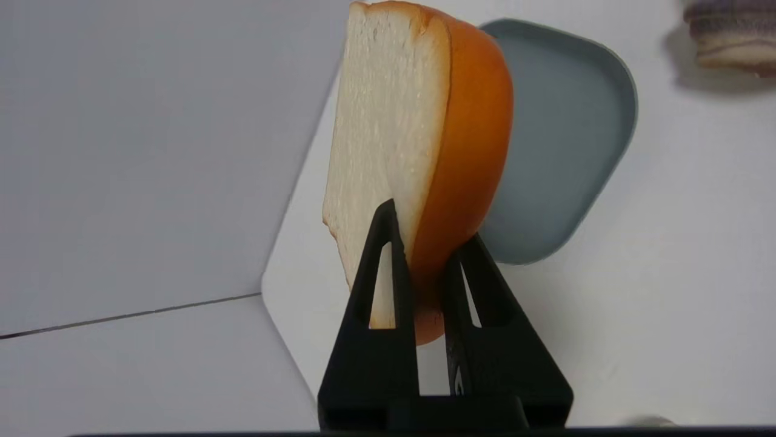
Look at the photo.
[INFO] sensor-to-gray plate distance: 22.8 cm
